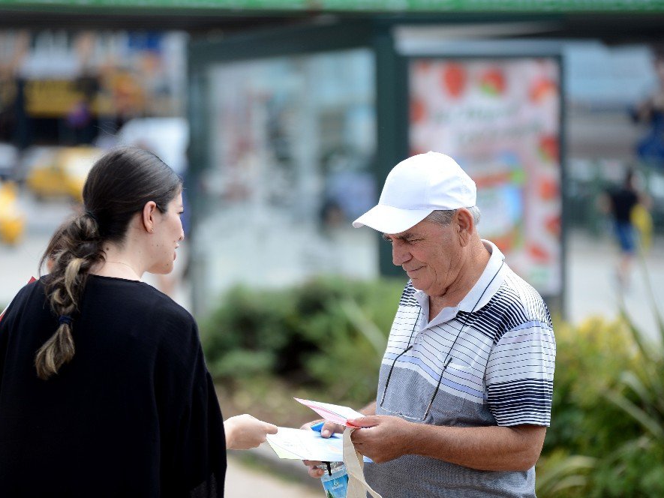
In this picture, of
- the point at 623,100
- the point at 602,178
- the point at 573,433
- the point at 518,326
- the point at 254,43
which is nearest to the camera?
the point at 518,326

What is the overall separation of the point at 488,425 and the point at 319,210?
42.7 ft

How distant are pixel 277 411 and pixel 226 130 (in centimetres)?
611

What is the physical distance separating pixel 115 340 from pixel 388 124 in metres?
10.7

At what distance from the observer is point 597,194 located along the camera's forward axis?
3662 cm

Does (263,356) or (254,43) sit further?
(254,43)

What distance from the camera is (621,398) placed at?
9031mm

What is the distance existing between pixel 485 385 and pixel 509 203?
11.2 metres

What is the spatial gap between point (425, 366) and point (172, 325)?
0.88 metres

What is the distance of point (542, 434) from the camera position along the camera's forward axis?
455cm

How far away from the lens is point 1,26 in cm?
1728

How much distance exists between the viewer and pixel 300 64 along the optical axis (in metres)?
17.1

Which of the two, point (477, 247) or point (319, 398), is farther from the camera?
point (319, 398)

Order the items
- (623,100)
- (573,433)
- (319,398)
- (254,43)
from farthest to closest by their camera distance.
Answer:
(623,100) > (254,43) > (319,398) > (573,433)

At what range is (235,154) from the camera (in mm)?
18386

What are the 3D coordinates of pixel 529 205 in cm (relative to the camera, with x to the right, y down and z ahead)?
(161, -36, 1570)

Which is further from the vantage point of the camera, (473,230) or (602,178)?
(602,178)

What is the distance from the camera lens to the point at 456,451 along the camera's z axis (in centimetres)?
451

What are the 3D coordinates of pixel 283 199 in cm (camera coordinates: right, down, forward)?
(-45, -47, 1797)

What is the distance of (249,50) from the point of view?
55.4ft

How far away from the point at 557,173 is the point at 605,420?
6651mm

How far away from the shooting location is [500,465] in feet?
14.9

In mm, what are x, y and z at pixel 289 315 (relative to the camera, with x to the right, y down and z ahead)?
(-315, 489, 14100)
